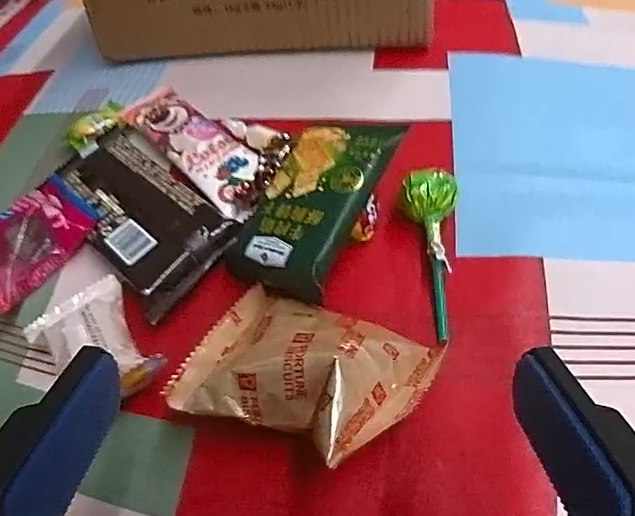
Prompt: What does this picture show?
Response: It shows a group of wrapped snacks and sweets on a colourful tablecloth, with a gripper's two fingers at the bottom edges.

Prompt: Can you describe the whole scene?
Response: Several packaged snacks lie on a tablecloth with red, white, blue and green blocks. A gold biscuit packet is at the front, with a green-wrapped lollipop, a dark green packet and other wrapped treats behind or beside it. A brown cardboard box stands at the back, and two dark gripper fingers reach in from the lower corners.

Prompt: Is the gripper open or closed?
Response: It is open.

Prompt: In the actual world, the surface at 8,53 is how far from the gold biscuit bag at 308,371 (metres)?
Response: 0.430 metres

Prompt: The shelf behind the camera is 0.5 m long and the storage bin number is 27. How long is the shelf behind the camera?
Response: The shelf is 0.5 m long.

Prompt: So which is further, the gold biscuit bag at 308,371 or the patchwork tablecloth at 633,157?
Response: the patchwork tablecloth

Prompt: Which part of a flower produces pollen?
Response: The anther.

